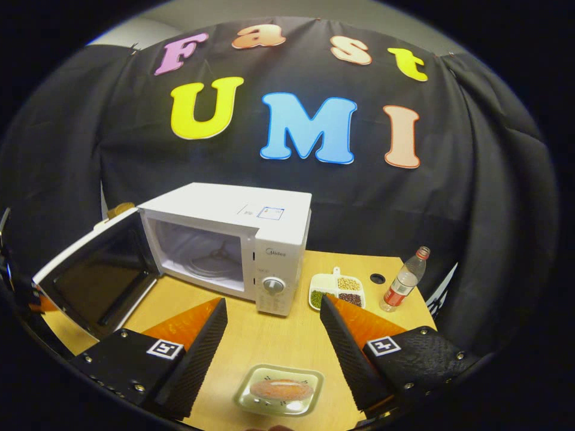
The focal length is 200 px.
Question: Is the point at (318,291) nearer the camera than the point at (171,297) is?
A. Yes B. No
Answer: B

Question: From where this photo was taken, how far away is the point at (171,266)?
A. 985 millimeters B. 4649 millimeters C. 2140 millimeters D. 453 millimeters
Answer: D

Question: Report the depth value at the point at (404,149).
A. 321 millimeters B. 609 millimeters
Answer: B

